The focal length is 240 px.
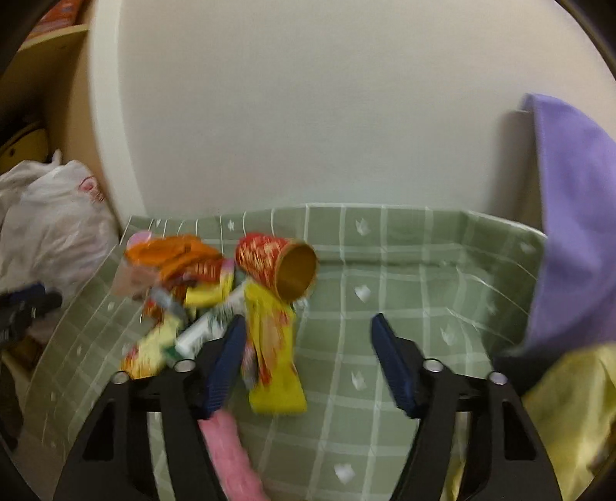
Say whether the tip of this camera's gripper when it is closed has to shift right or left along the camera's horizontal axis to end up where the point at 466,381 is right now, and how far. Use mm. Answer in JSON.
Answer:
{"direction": "right", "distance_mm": 56}

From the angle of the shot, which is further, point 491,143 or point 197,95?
point 197,95

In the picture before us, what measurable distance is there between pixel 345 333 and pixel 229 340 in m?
0.176

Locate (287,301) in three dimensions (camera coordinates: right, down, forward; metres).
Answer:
(-0.022, 0.044, 0.246)

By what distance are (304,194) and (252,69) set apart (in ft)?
0.563

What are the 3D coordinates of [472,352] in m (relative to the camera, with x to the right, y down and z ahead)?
(0.157, 0.088, 0.174)

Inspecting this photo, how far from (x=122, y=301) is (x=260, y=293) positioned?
26.8 centimetres

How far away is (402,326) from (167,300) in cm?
24.2

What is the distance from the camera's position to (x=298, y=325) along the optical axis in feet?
0.879

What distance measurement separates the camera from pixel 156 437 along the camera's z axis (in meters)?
0.150

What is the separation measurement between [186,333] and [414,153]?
0.302 metres

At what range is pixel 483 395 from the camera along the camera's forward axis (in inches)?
2.15

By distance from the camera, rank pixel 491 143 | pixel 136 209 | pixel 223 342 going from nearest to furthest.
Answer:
pixel 223 342 < pixel 491 143 < pixel 136 209

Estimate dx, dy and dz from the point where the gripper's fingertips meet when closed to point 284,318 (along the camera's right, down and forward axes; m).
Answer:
(-0.024, 0.022, 0.104)

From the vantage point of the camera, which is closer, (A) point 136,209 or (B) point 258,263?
(B) point 258,263

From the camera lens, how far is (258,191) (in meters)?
0.305

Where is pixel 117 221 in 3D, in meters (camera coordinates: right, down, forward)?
(-0.357, -0.070, 0.335)

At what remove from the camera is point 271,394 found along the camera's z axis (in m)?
0.175

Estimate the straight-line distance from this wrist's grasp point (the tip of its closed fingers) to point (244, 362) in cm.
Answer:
8.3

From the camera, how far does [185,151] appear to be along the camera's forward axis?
0.291 m

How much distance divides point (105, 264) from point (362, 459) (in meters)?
0.442

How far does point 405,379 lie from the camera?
69 millimetres

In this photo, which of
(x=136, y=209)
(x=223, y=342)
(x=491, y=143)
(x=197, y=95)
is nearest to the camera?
(x=223, y=342)

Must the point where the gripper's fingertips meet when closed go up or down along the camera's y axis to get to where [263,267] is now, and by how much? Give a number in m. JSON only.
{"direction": "up", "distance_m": 0.028}

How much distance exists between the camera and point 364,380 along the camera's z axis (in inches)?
8.30

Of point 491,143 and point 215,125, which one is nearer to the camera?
point 491,143

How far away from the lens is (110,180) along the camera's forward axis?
0.962 ft
